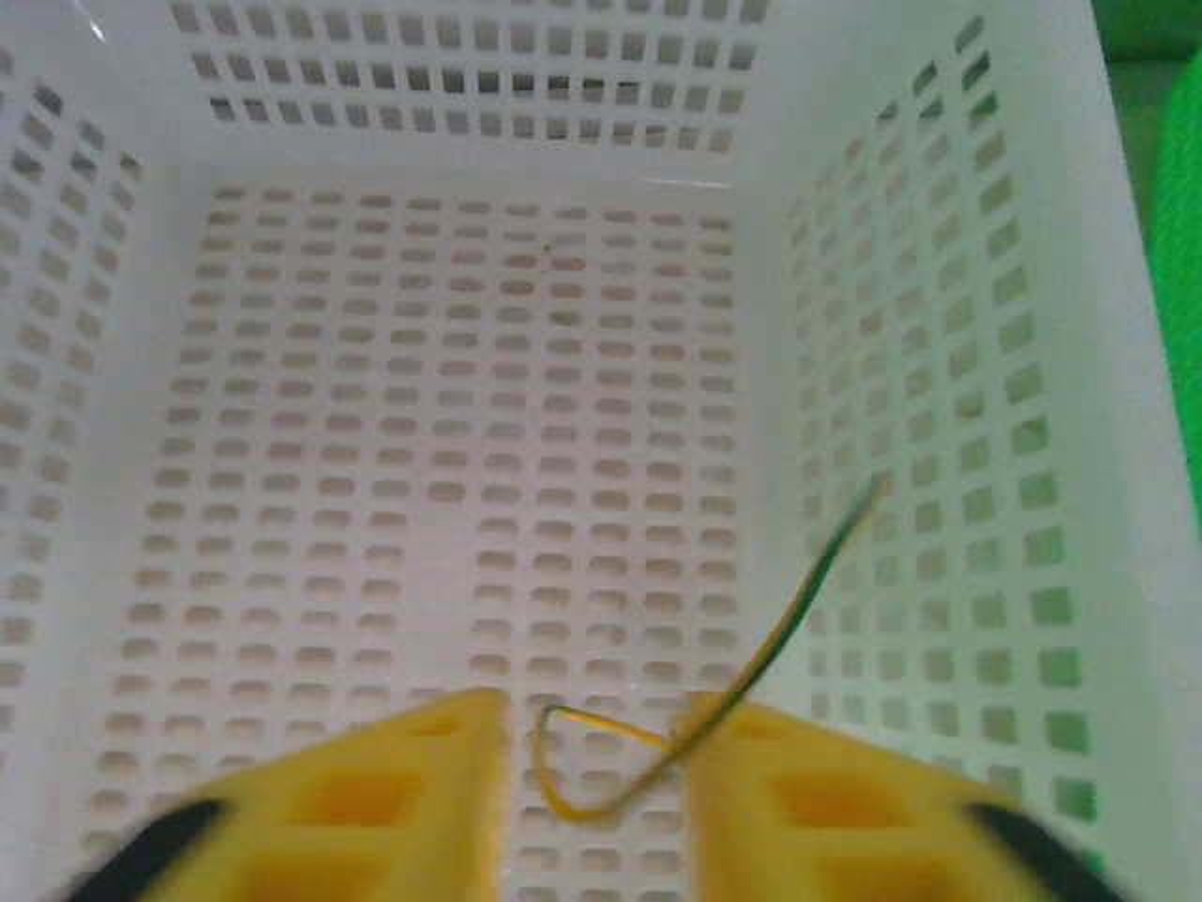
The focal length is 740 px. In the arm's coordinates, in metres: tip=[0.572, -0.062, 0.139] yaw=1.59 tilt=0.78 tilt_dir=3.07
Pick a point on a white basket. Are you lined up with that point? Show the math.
White basket: pixel (464, 342)
Going straight down, the gripper lands at: (558, 714)
Gap right in the picture ≈ -0.030 m
Gap up in the picture ≈ 0.106 m
Picture right, in the arm's axes = (cos(yaw), sin(yaw)) = (cos(1.59), sin(1.59)) = (-0.019, 1.000)
Picture up, in the arm's axes = (-sin(yaw), cos(yaw)) = (-1.000, -0.019)
Move = gap right × picture right + gap up × picture up = -0.030 × (-0.019, 1.000) + 0.106 × (-1.000, -0.019) = (-0.105, -0.032) m
Goal = tip + move = (0.572, -0.062) + (-0.105, -0.032) = (0.467, -0.094) m
Length of the move = √((-0.105)² + (-0.032)²) = 0.110 m
Lined up (within 0.02 m)? 0.110 ≥ 0.02, so no
